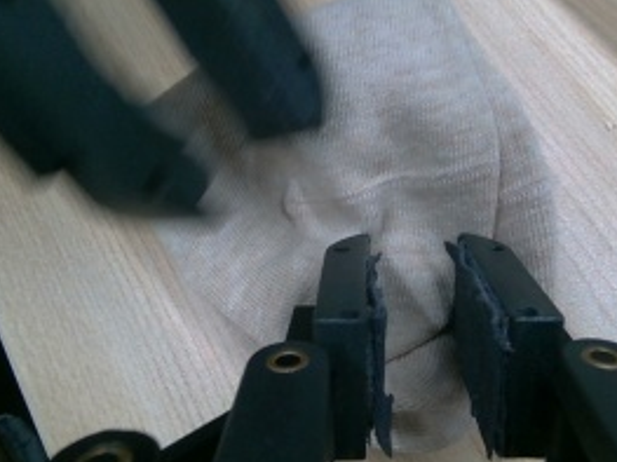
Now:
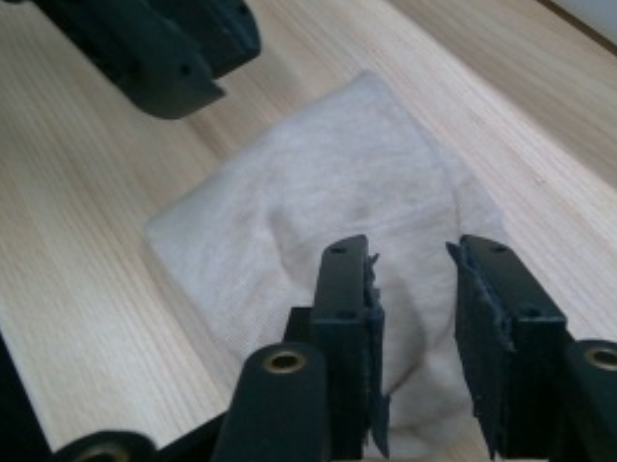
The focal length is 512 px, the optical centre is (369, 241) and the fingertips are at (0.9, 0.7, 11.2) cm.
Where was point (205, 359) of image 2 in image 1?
[210, 337]
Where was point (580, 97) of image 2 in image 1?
out of view
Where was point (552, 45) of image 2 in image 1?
out of view
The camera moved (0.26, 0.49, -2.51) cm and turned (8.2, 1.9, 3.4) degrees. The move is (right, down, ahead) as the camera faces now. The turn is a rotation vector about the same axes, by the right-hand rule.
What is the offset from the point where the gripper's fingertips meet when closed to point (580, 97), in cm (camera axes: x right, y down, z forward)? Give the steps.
Match in image 1: out of view, so can't triangulate
Estimated depth ≈ 17.8 cm
Right of the camera = (x − centre x) × depth / focal length = (580 − 369) × 17.8 / 512 = 7.3 cm
Down from the camera = (y − centre y) × depth / focal length = (97 − 241) × 17.8 / 512 = -5.0 cm
Offset = (right, down, depth) − fingertips = (7.3, -5.0, 17.8) − (0.9, 0.7, 11.2) = (6.4, -5.7, 6.6) cm
Between the fingers? no
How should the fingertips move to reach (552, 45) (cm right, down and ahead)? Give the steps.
Match in image 1: out of view, so can't triangulate
Estimated depth ≈ 19.0 cm
Right of the camera = (x − centre x) × depth / focal length = (552 − 369) × 19.0 / 512 = 6.8 cm
Down from the camera = (y − centre y) × depth / focal length = (45 − 241) × 19.0 / 512 = -7.3 cm
Offset = (right, down, depth) − fingertips = (6.8, -7.3, 19.0) − (0.9, 0.7, 11.2) = (5.9, -8.0, 7.8) cm
Between the fingers? no
